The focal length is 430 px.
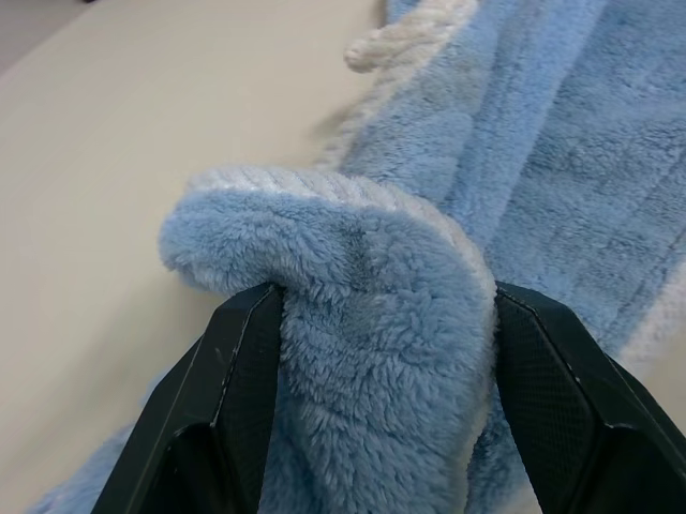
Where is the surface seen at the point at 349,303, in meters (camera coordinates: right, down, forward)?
(0.001, 0.009, 0.087)

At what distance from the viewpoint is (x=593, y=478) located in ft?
0.202

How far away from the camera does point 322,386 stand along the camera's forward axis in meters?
0.086

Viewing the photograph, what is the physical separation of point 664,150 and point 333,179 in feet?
0.275

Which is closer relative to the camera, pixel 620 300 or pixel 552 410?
pixel 552 410

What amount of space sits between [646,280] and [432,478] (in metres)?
0.068

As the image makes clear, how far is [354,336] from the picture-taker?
3.34 inches

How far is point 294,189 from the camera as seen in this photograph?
0.093 meters

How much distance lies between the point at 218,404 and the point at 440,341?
0.041m

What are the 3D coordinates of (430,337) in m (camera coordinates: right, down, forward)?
(0.016, 0.015, 0.080)

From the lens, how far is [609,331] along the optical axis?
9.5 cm

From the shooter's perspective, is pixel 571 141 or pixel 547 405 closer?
pixel 547 405

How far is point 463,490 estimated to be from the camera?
77 mm

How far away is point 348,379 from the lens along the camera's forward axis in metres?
0.083

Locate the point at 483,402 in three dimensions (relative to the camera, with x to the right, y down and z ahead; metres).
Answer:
(0.027, 0.027, 0.080)

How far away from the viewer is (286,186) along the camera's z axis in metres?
0.094

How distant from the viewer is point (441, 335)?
0.080 m

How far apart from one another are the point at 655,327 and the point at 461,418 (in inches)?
2.08

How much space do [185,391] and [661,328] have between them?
100mm

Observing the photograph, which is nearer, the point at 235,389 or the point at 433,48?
the point at 235,389

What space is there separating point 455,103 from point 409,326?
6.6cm
